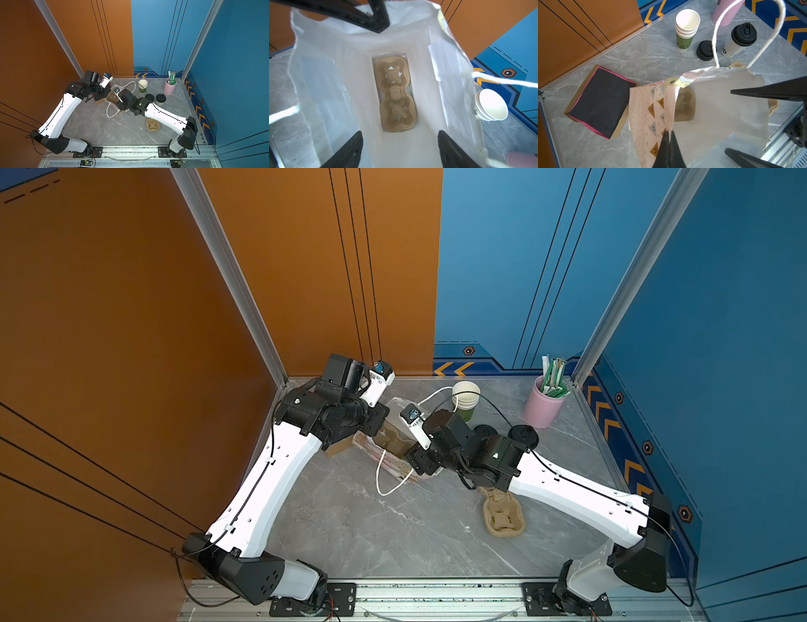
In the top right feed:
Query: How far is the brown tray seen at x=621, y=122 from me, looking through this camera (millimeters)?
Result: The brown tray seen at x=621, y=122 sits about 351 mm away.
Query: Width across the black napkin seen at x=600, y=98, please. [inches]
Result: 7.4 in
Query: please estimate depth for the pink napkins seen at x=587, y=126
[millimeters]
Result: Around 344 mm.
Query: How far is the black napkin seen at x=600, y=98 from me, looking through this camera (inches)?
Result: Approximately 14.7 in.
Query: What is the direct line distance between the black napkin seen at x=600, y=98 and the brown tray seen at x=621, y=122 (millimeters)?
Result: 122 mm or so.
